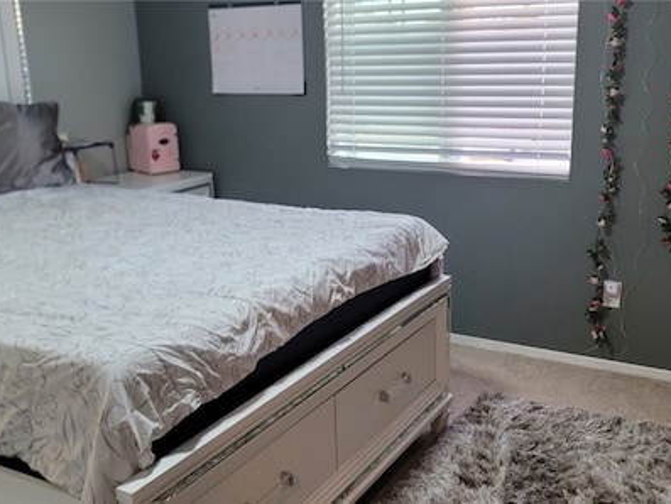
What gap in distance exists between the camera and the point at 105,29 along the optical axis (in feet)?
12.8

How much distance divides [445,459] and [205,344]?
1.20m

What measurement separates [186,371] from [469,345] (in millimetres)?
2171

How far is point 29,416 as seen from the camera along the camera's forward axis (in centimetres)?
153

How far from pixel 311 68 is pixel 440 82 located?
0.63 metres

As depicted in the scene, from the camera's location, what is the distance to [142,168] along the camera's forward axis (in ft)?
13.2

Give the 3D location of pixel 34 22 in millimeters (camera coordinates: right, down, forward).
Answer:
(-1367, -1041, 3542)

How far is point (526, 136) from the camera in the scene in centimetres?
322

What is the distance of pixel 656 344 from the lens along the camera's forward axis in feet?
10.3

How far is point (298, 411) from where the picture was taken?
191 centimetres

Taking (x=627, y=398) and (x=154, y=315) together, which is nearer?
(x=154, y=315)

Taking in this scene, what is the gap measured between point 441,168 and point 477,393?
999mm

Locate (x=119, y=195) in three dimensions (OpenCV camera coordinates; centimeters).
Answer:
(-88, -23, 318)

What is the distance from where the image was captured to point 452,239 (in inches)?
137

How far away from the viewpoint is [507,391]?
3056mm

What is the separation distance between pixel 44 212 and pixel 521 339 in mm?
2031

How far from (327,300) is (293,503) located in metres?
0.51

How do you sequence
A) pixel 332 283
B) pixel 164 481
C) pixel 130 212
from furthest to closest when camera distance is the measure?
pixel 130 212
pixel 332 283
pixel 164 481

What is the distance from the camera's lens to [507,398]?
2.97 metres

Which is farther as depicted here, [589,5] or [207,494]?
[589,5]

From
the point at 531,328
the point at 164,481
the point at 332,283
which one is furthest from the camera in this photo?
the point at 531,328

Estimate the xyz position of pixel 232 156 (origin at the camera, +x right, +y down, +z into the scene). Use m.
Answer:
(-0.53, -0.49, 4.00)
